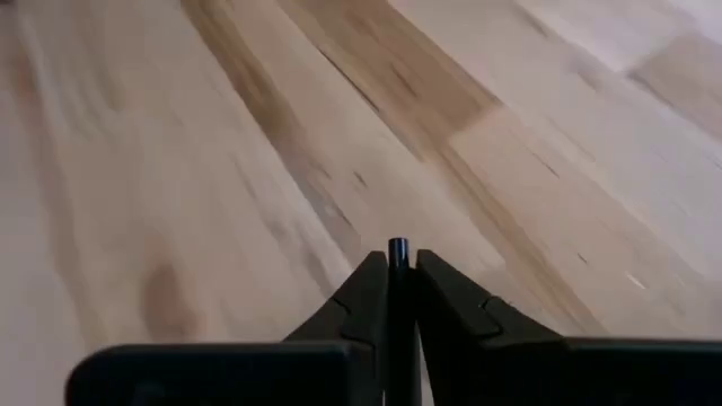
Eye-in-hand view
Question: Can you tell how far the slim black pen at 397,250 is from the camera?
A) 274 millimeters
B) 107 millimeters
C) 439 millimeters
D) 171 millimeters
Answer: B

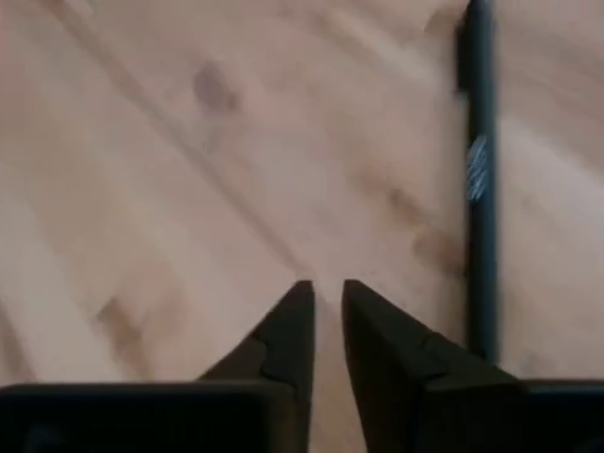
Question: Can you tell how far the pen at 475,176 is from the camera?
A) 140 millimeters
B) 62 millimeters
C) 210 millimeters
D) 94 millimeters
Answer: A

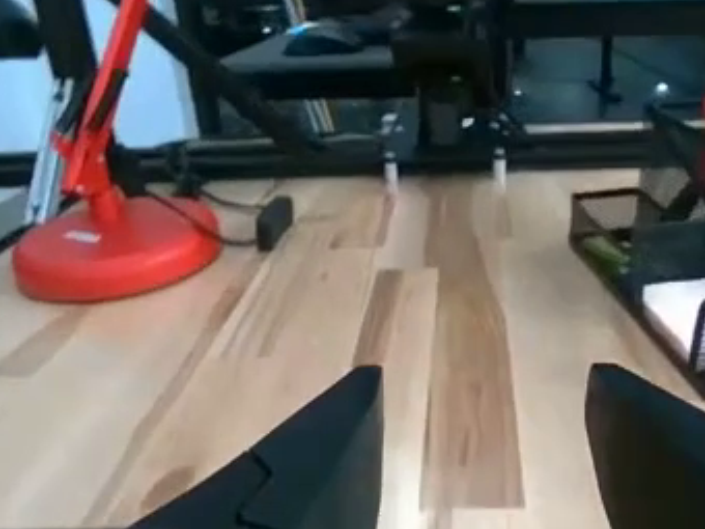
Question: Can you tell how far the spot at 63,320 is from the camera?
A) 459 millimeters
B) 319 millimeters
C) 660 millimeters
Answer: A

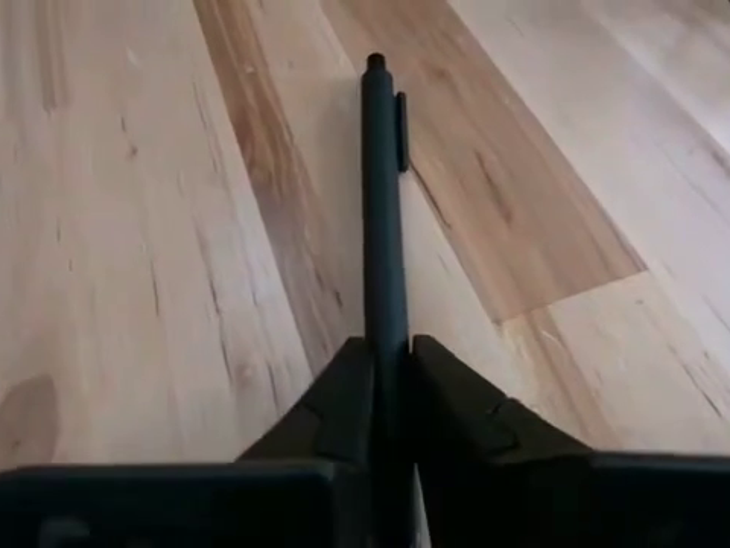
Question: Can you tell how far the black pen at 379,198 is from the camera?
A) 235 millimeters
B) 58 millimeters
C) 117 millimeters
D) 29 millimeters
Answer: C

